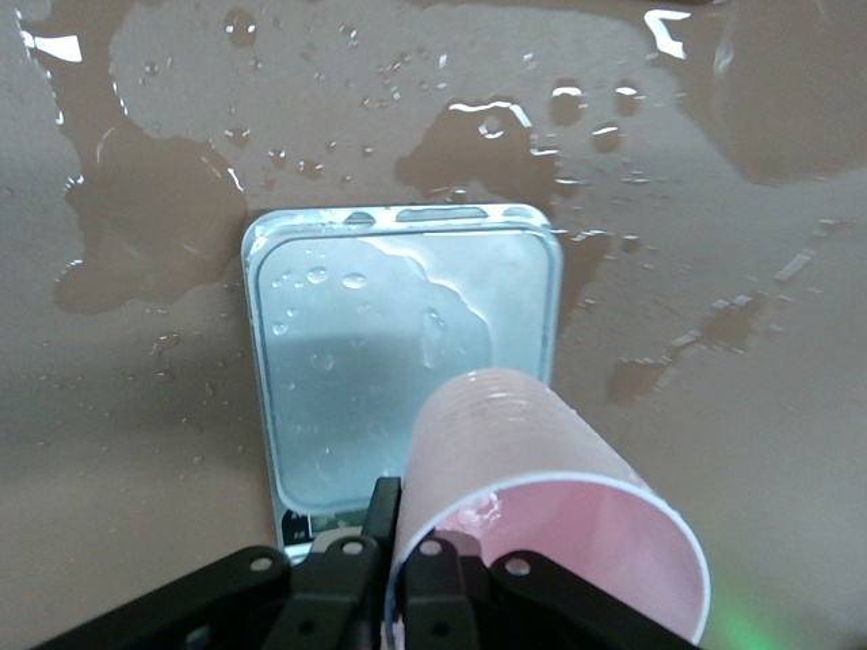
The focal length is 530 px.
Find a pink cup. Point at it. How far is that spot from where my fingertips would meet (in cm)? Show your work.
Where the fingertips would meet: pixel (404, 529), depth: about 16.4 cm
Pink cup: pixel (507, 467), depth: about 11.5 cm
Ahead = object depth - fingertip depth = 11.5 - 16.4 = -4.9 cm
Right of the fingertips: about 2.6 cm
Down from the fingertips: about -3.2 cm
Straight-line distance = sqrt(ahead^2 + right^2 + down^2) = sqrt((-4.9)^2 + 2.6^2 + (-3.2)^2) = 6.4 cm
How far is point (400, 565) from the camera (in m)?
0.12
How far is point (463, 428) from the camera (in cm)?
14.5
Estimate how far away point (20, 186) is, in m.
0.22
